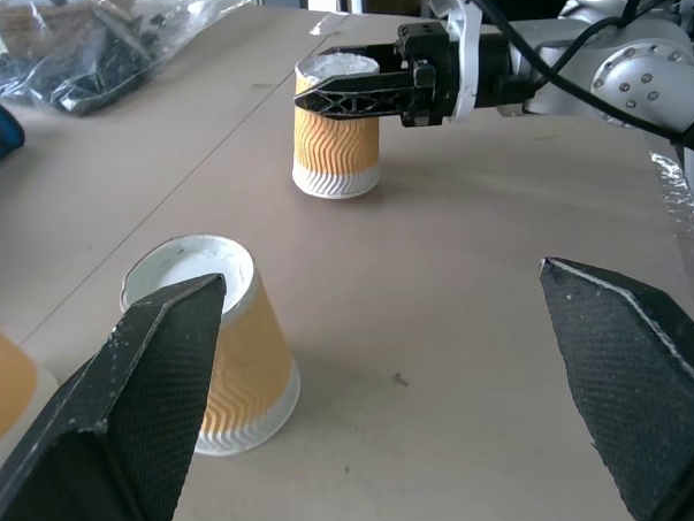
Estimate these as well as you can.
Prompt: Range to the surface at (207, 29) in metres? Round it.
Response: The surface at (207, 29) lies at roughly 0.61 metres from the camera.

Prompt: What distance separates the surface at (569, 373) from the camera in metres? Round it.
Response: In this image, the depth of the surface at (569, 373) is roughly 0.09 metres.

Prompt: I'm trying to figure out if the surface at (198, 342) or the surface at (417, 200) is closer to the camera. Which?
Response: Depth-wise, of the surface at (198, 342) and the surface at (417, 200), the nearer is the surface at (198, 342).

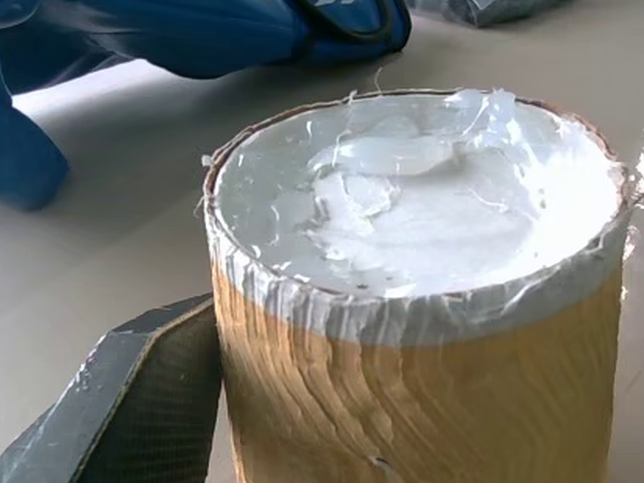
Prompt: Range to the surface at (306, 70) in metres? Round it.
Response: The surface at (306, 70) lies at roughly 0.32 metres from the camera.

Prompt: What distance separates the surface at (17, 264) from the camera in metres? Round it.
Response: In this image, the depth of the surface at (17, 264) is roughly 0.21 metres.

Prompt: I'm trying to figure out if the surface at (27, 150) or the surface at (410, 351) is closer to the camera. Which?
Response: Depth-wise, of the surface at (27, 150) and the surface at (410, 351), the nearer is the surface at (410, 351).

